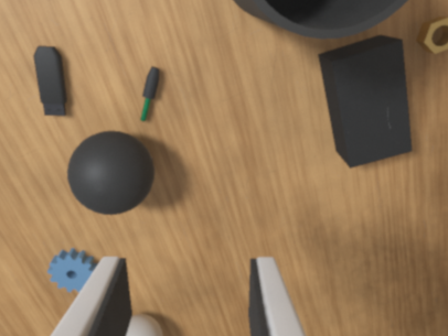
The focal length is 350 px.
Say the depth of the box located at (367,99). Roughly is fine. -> 220 mm
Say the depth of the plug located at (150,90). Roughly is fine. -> 233 mm
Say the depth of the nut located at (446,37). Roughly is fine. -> 230 mm
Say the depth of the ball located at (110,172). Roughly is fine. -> 210 mm
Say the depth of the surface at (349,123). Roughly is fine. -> 226 mm
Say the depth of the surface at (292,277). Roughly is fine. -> 321 mm
